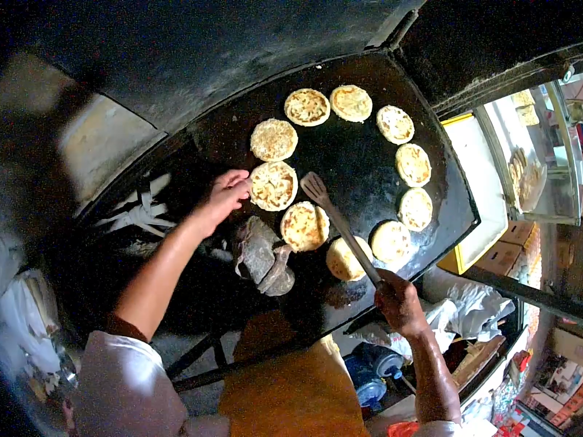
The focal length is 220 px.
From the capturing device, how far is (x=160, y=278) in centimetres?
28.2

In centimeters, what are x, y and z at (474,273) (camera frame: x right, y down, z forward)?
(109.4, 33.0, 98.0)

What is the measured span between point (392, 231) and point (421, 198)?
117mm

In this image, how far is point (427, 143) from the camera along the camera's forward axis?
0.490m

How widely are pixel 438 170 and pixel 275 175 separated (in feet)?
1.376

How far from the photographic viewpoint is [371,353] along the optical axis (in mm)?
1111

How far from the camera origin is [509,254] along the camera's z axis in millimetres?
925

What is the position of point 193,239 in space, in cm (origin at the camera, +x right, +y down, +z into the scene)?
(-16.2, 3.3, 34.2)

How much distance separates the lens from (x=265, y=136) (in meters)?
0.466

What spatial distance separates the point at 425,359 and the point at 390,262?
0.249m

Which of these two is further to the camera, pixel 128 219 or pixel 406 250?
pixel 128 219

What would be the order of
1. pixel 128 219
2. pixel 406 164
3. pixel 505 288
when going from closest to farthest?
pixel 406 164 → pixel 128 219 → pixel 505 288

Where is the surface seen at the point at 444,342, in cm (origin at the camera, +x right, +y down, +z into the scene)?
(89.0, 73.9, 94.4)

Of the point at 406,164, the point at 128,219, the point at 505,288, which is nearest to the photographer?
the point at 406,164

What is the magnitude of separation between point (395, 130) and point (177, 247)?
0.526 meters

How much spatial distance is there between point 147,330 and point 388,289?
40.0cm

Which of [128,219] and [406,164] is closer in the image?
[406,164]

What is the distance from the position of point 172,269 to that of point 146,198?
0.445 metres

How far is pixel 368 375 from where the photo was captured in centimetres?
109.5

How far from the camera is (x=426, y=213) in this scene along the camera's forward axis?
47.8 cm

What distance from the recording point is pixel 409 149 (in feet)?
1.563

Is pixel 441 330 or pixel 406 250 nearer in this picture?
pixel 406 250

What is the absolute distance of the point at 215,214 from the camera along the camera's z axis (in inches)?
14.35
